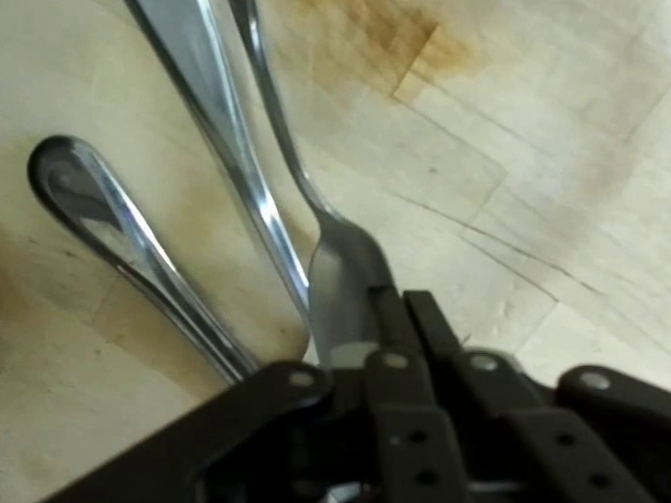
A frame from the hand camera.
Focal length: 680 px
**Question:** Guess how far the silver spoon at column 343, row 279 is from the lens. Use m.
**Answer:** about 0.192m

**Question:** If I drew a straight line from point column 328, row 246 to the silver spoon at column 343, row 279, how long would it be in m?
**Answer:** about 0.017m

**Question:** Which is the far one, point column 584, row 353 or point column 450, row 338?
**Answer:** point column 584, row 353

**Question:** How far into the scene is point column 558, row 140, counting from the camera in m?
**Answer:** about 0.197m

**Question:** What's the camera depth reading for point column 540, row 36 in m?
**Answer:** about 0.192m

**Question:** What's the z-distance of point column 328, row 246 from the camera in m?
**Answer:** about 0.206m

